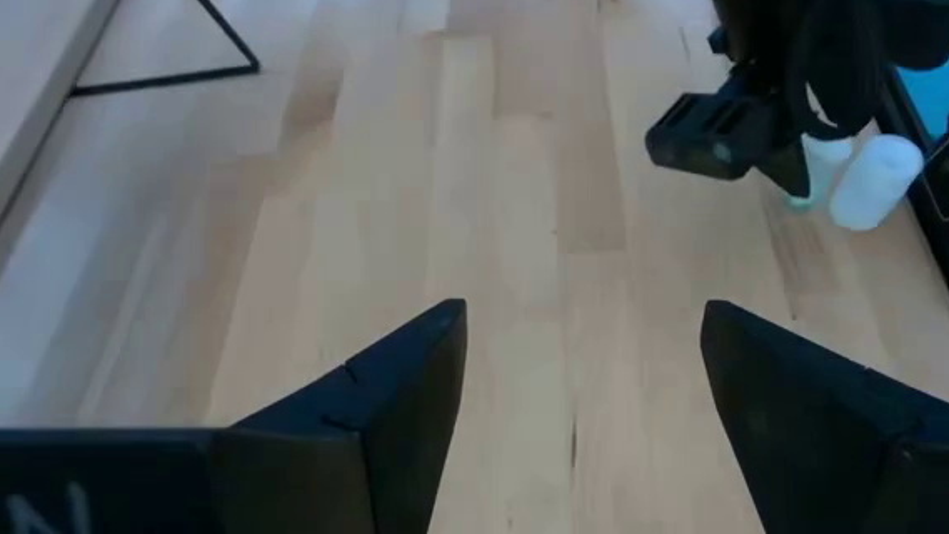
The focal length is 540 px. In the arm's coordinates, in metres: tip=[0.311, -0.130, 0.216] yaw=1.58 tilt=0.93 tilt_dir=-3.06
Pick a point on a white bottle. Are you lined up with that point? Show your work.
White bottle: pixel (884, 169)
Going straight down, the gripper lands at: (594, 494)
Gap right in the image ~ 0.173 m
Gap up in the image ~ 0.154 m
Image right, in the arm's axes = (cos(yaw), sin(yaw)) = (cos(1.58), sin(1.58)) = (-0.009, 1.000)
Image up, in the arm's axes = (-sin(yaw), cos(yaw)) = (-1.000, -0.009)
Move = gap right * image right + gap up * image up = 0.173 * (-0.009, 1.000) + 0.154 * (-1.000, -0.009) = (-0.156, 0.172) m
Goal = tip + move = (0.311, -0.130) + (-0.156, 0.172) = (0.155, 0.042) m
Distance to move = sqrt((-0.156)**2 + 0.172**2) = 0.232 m
Lined up (within 0.02 m)? 0.232 >= 0.02, so no
